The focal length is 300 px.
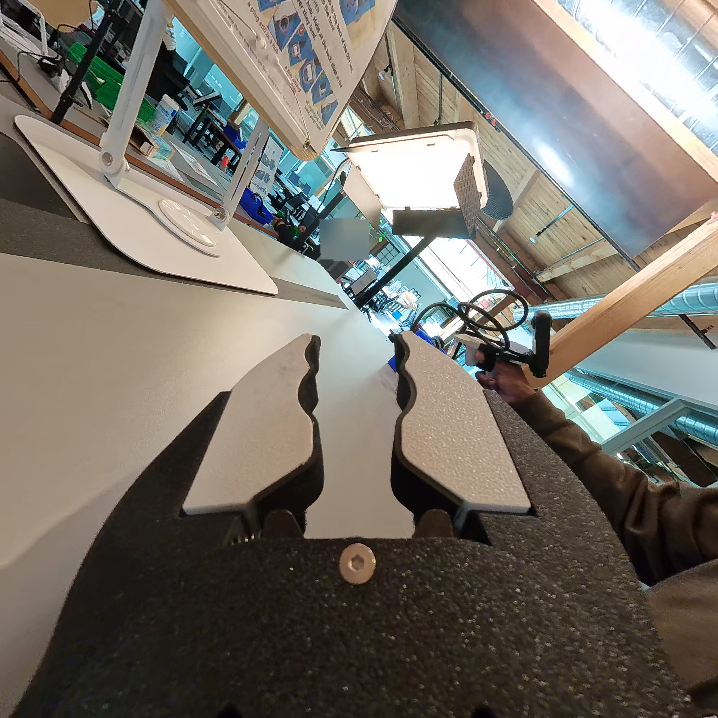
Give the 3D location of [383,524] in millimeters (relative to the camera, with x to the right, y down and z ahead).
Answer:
(20, 136, 248)

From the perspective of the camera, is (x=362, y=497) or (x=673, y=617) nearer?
(x=362, y=497)

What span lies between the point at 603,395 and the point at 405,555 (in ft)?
17.582

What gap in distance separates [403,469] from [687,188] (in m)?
2.666

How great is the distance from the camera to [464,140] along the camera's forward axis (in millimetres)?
524

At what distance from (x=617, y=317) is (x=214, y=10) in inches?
83.74

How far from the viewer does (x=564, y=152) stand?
6.084 feet

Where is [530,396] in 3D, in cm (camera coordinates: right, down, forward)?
(32.9, 7.2, 57.6)

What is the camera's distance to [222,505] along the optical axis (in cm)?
6.2

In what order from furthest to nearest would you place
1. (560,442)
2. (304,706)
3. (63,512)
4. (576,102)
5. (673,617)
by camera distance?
1. (576,102)
2. (560,442)
3. (673,617)
4. (63,512)
5. (304,706)

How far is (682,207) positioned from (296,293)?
7.970 ft

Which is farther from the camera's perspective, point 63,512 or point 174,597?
point 63,512

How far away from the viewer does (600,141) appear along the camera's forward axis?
70.82 inches

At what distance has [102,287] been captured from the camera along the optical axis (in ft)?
0.611

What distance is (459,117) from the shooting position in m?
4.024

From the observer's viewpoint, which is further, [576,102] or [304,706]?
[576,102]

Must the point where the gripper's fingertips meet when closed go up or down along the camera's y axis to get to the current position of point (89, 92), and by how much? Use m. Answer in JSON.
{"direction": "up", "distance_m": 1.144}

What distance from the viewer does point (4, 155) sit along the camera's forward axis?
197mm

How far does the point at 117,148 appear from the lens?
0.251 m

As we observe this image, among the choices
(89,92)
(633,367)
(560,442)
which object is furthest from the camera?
(633,367)

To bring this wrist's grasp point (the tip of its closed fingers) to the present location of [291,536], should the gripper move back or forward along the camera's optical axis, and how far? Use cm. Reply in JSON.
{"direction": "back", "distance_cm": 8.7}

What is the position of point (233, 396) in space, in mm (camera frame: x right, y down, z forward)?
(-38, 11, 91)

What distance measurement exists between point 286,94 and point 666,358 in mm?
4387

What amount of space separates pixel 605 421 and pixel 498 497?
17.771ft

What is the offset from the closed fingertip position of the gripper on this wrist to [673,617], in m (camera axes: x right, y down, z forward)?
(0.302, 0.258, 0.144)

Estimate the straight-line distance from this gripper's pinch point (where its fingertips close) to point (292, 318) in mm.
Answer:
276

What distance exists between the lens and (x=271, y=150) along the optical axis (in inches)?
100.68
